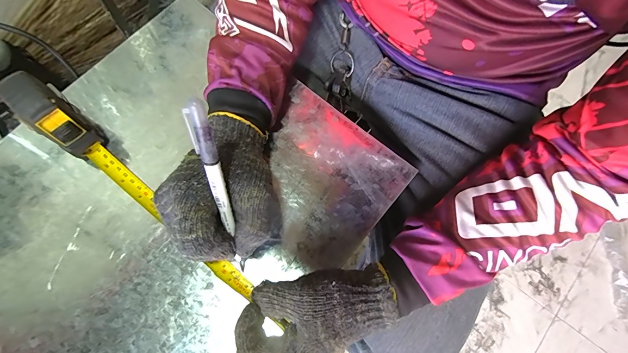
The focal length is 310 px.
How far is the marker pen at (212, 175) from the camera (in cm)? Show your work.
Edges: (189, 99), (234, 235)
True size parallel to the image plane ~ 11.5 cm
Size in the image = sqrt((234 - 189)**2 + (235 - 99)**2) = 143 px
Depth = focal length * true size / size in the image = 310 * 11.5 / 143 = 24.9 cm
